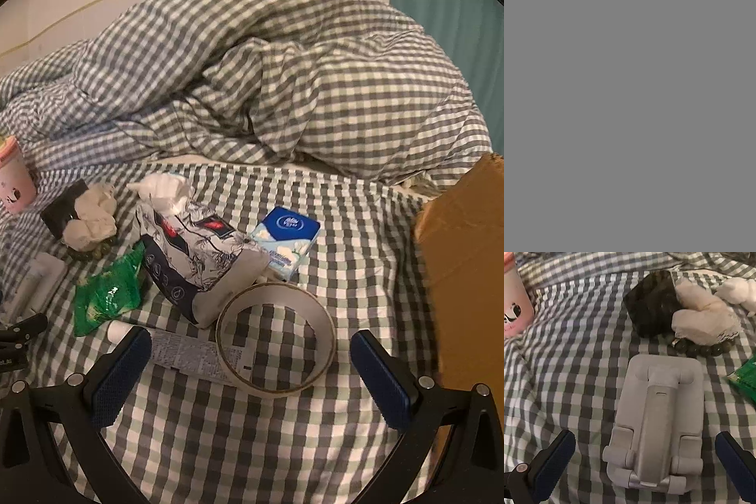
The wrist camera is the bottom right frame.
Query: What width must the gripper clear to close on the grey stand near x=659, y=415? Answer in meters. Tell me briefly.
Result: Around 0.062 metres across.
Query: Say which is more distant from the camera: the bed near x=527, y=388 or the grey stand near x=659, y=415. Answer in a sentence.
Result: The farther one is the bed.
